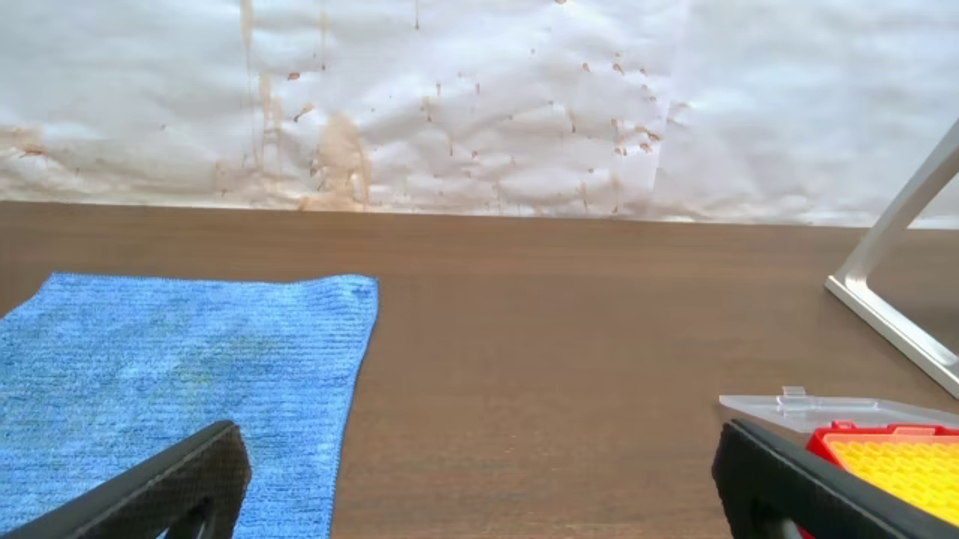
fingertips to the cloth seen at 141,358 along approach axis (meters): 0.208
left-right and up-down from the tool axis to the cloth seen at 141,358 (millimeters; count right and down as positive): [-261, 147]
